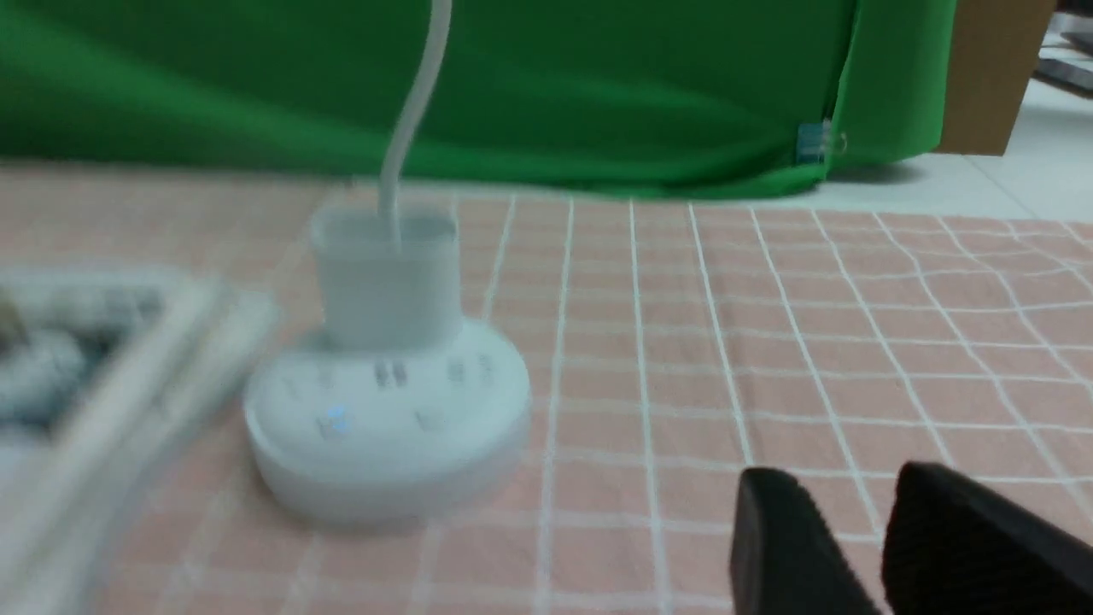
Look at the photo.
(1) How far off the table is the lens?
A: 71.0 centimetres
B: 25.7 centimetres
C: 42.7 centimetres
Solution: B
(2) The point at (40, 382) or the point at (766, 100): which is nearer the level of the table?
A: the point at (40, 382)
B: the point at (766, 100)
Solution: A
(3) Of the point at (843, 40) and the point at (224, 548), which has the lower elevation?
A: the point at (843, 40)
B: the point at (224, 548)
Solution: B
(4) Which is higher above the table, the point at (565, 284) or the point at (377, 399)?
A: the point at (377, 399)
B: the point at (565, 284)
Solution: A
